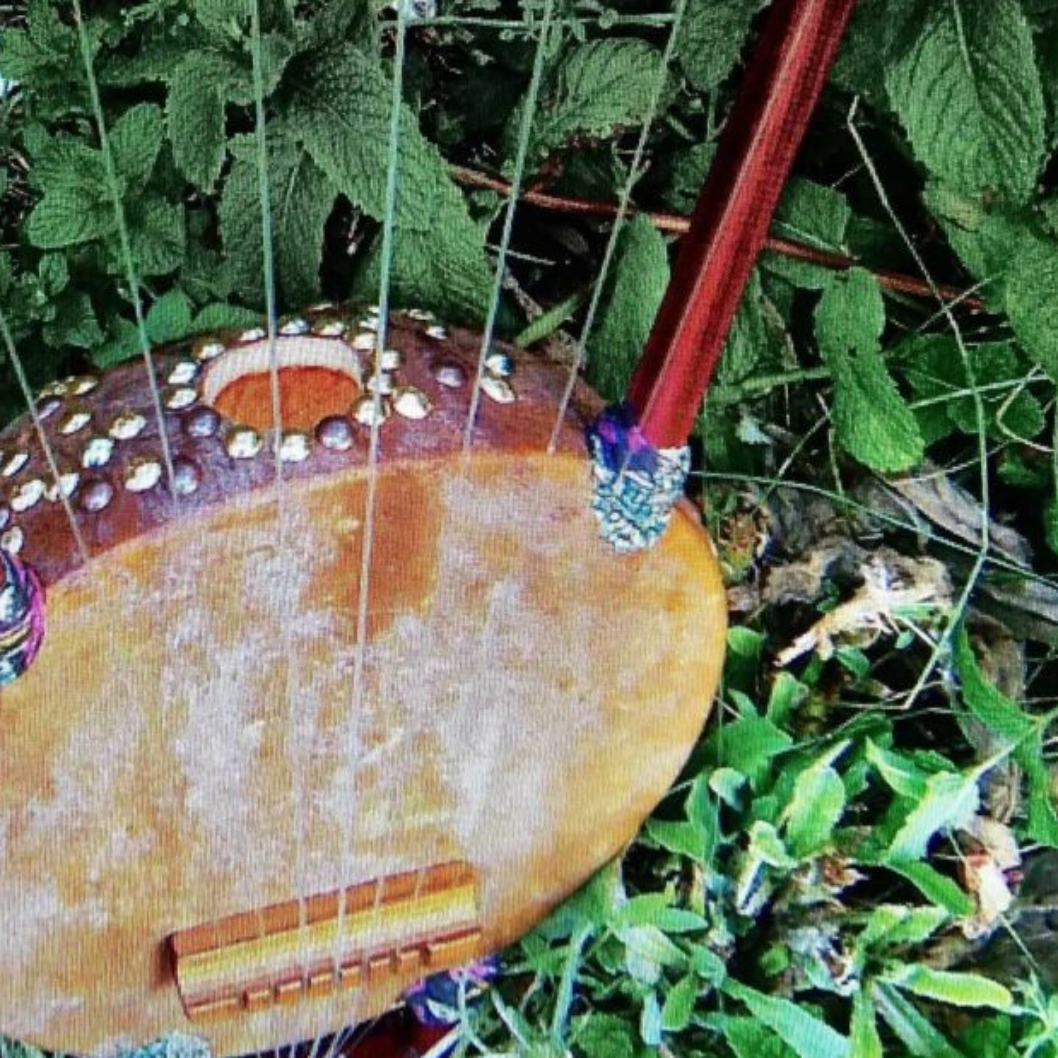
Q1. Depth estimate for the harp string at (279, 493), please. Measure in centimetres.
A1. 101.3

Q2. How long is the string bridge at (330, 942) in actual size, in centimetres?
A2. 12.5

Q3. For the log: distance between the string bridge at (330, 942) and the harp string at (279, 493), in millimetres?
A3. 216

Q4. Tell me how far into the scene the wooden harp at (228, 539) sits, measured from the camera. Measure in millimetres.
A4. 1020

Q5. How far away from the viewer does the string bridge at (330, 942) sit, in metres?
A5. 1.122

